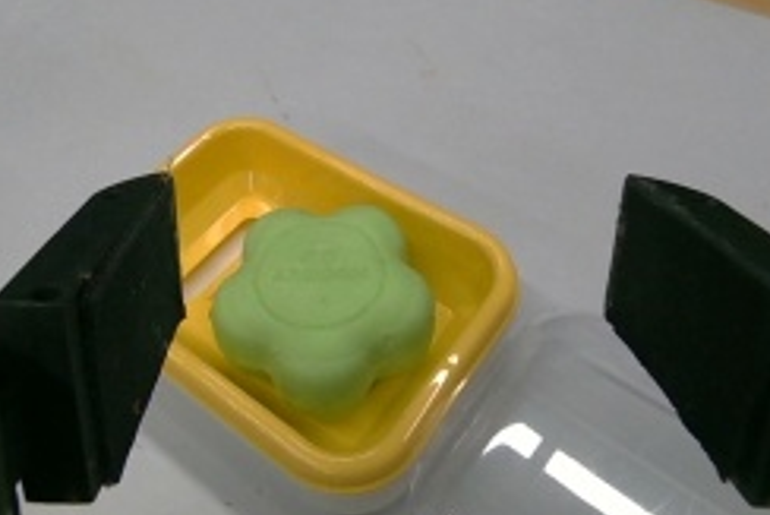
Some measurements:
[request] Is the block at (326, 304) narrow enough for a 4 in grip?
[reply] yes
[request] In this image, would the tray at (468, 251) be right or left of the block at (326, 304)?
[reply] right
